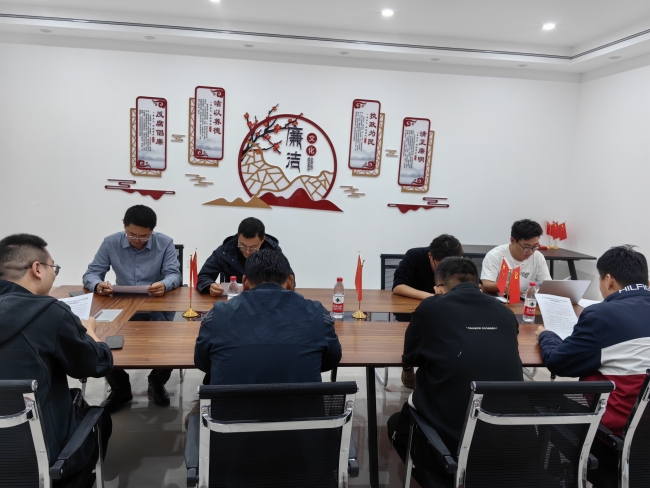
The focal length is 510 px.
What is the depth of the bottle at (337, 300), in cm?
280.4
